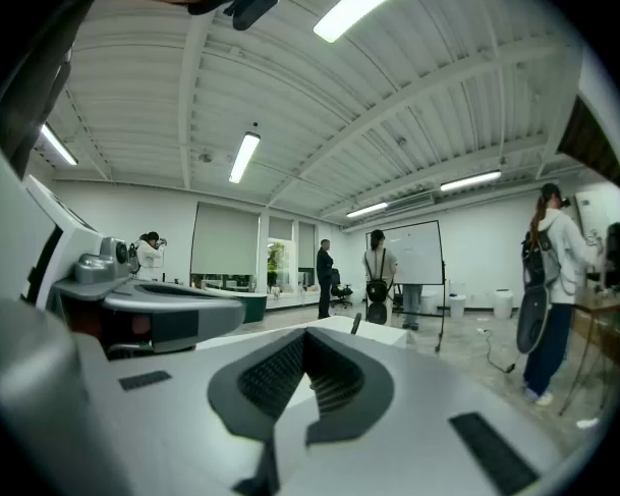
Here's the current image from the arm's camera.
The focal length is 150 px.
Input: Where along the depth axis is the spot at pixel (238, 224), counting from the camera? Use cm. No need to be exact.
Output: Somewhere near 365 centimeters.
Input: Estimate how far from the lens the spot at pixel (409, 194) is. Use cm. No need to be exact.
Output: 334 centimeters.
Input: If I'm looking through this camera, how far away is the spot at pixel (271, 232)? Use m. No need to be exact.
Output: Somewhere near 4.12 meters.
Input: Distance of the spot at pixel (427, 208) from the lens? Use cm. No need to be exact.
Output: The depth is 319 centimeters.
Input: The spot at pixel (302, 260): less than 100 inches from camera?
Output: No.
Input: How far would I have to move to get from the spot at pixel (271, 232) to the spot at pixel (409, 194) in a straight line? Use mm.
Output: Approximately 3731 millimeters.
